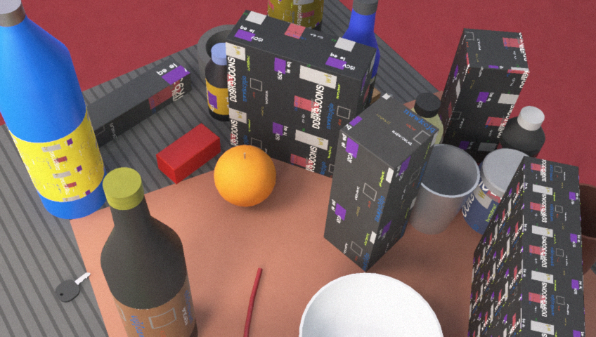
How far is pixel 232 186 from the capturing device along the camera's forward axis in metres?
0.826

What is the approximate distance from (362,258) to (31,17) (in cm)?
173.3

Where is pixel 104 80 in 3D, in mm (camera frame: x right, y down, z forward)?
(-580, -264, 1986)

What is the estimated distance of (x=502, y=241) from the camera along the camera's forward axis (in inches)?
27.74

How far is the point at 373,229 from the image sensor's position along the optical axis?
0.752 m

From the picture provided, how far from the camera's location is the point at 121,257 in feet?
1.892

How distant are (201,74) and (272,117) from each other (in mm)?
198

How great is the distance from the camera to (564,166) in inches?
26.90

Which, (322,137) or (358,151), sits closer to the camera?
(358,151)

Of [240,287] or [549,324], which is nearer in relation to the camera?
[549,324]

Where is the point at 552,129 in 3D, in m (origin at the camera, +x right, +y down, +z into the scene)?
(0.749, -0.115, 1.953)

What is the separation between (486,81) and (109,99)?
50.9cm

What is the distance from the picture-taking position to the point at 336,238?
830 millimetres

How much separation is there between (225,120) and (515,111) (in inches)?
50.46

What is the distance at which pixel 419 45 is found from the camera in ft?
7.045

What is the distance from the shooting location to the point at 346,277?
0.769m

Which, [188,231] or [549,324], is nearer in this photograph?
[549,324]
